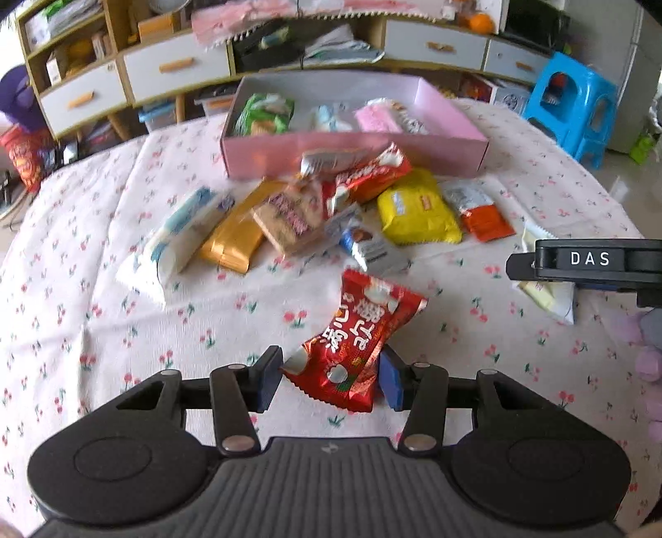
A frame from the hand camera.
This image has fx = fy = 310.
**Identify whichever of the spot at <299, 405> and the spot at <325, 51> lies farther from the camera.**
spot at <325, 51>

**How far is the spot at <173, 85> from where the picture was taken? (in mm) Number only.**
792

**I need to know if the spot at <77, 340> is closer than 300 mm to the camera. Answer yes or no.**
yes

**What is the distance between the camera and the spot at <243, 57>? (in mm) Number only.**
790

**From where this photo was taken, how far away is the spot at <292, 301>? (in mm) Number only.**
188

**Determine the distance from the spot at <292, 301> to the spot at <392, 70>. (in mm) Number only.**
1177

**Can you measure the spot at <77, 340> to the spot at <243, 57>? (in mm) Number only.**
1005

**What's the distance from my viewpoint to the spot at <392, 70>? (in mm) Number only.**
977

